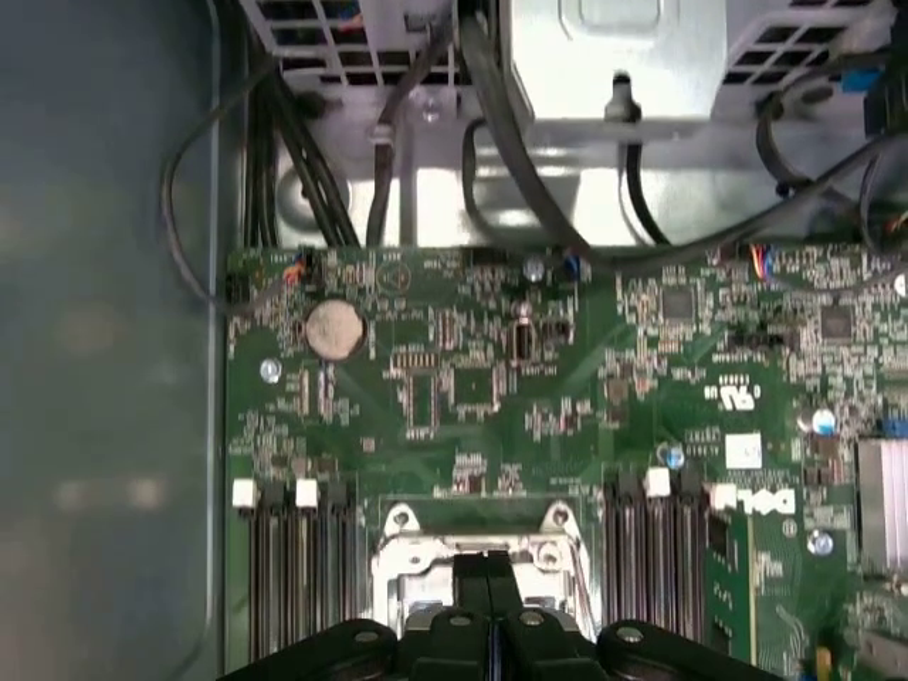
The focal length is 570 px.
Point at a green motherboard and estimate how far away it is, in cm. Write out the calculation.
Position in the image: (685, 414)
Opposite edges: (227, 463), (897, 463)
Size in pixels = 897 - 227 = 670 px
Physical size ≈ 23.2 cm
Depth = focal length × physical size / size in pixels = 570 × 23.2 / 670 = 19.7 cm
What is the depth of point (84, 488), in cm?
12.7
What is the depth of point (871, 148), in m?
0.185
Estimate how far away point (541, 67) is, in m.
0.123
